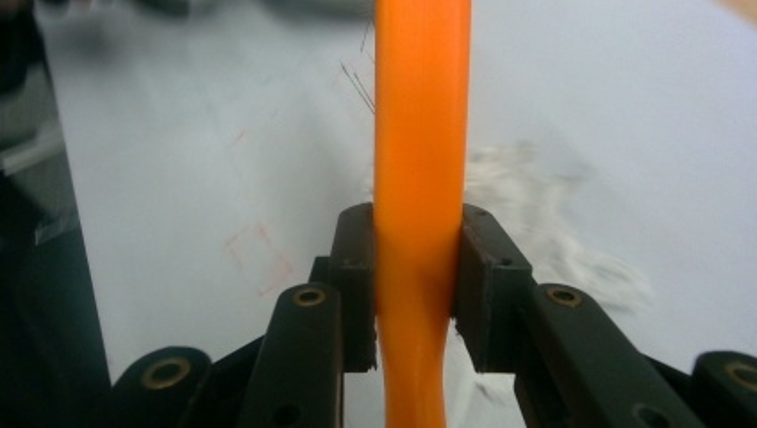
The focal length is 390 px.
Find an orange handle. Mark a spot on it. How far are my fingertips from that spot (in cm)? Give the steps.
Where the fingertips would meet: pixel (408, 236), depth ≈ 11.2 cm
Orange handle: pixel (422, 27), depth ≈ 8.1 cm
Ahead = object depth - fingertip depth = 8.1 - 11.2 = -3.1 cm
Right of the fingertips ≈ 0.0 cm
Down from the fingertips ≈ -4.5 cm
Straight-line distance = sqrt(ahead^2 + right^2 + down^2) = sqrt((-3.1)^2 + 0.0^2 + (-4.5)^2) = 5.5 cm
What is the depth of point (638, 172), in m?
0.249
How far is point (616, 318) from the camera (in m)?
0.212
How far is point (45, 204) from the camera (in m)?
0.270
